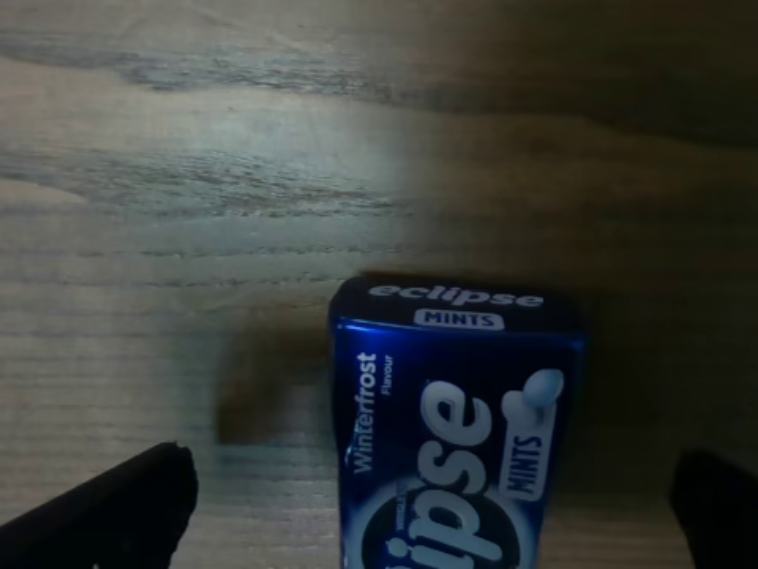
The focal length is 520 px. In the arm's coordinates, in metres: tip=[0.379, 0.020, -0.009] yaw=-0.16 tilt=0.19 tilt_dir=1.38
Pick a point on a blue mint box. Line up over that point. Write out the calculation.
Blue mint box: pixel (458, 411)
Spot straight below the gripper: (440, 448)
Offset right in the picture ≈ 0.002 m
Offset up in the picture ≈ 0.020 m
Picture right, in the arm's axes = (cos(yaw), sin(yaw)) = (cos(-0.16), sin(-0.16)) = (0.987, -0.159)
Picture up, in the arm's axes = (-sin(yaw), cos(yaw)) = (0.159, 0.987)
Move = offset right × picture right + offset up × picture up = 0.002 × (0.987, -0.159) + 0.020 × (0.159, 0.987) = (0.005, 0.019) m
Target = tip + move = (0.379, 0.020) + (0.005, 0.019) = (0.384, 0.039) m
Distance to move = √(0.005² + 0.019²) = 0.01965 m
Lined up before moving (within 0.02 m)? 0.01965 < 0.02, so yes
